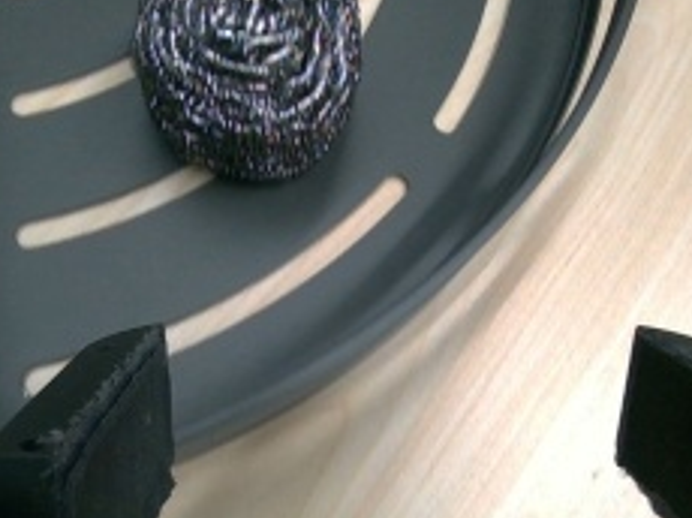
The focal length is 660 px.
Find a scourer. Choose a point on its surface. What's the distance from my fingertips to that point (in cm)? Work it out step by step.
Where the fingertips would meet: pixel (395, 369), depth ≈ 11.4 cm
Scourer: pixel (248, 64), depth ≈ 15.2 cm
Forward = object depth - fingertip depth = 15.2 - 11.4 = 3.8 cm
Right of the fingertips ≈ -3.1 cm
Down from the fingertips ≈ -6.8 cm
Distance = √(forward² + right² + down²) = √(3.8² + (-3.1)² + (-6.8)²) = 8.4 cm
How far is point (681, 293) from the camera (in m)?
0.198
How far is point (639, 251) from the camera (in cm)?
20.0
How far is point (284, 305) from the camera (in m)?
0.180
